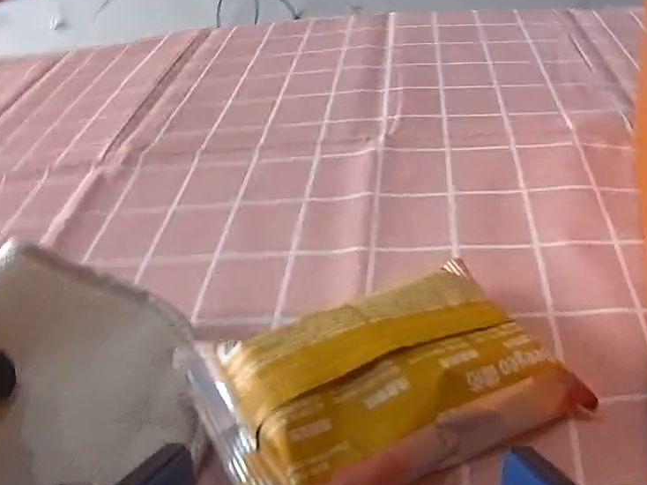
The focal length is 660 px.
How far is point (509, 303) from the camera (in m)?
0.269
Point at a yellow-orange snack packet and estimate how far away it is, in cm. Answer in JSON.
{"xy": [323, 415], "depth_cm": 18.8}
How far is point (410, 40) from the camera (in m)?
0.520
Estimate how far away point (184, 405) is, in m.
0.233
